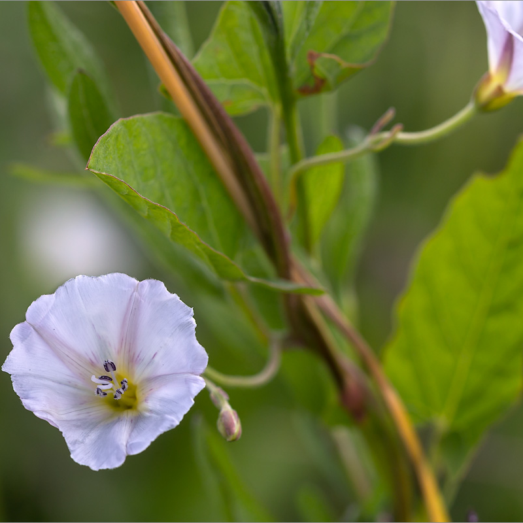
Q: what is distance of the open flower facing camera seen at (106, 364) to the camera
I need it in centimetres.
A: Roughly 10.7 centimetres
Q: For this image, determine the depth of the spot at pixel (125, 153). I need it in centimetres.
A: Roughly 10.6 centimetres
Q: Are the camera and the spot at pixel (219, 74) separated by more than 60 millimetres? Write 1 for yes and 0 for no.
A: 1
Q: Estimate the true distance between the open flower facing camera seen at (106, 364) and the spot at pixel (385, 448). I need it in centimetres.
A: Roughly 5.0 centimetres
